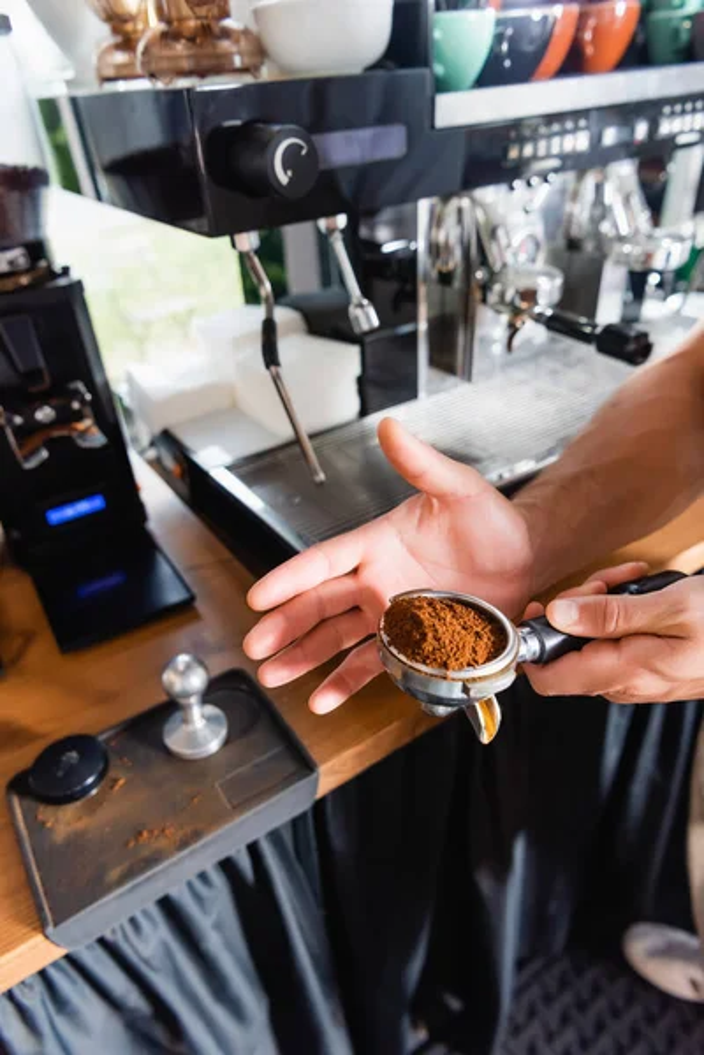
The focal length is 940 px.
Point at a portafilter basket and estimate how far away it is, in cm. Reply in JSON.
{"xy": [497, 670], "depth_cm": 55.3}
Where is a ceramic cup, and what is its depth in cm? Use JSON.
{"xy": [462, 46], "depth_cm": 81.3}
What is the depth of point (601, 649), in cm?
60.7
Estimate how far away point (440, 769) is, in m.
0.800
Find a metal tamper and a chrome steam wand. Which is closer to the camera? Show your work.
Metal tamper: at (190, 711), depth ≈ 69.5 cm
Chrome steam wand: at (271, 347), depth ≈ 81.7 cm
Comparison: 69.5 < 81.7
Closer: metal tamper
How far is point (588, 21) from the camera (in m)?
0.915
